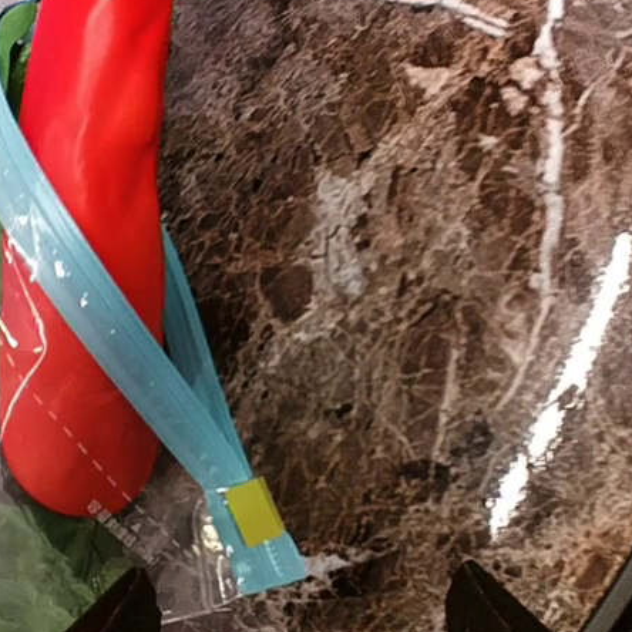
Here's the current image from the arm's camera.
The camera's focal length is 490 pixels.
The three-part move needed to put the fingertips on the light-blue zipper near (177, 395) is 3 cm left, 4 cm up and 2 cm forward.
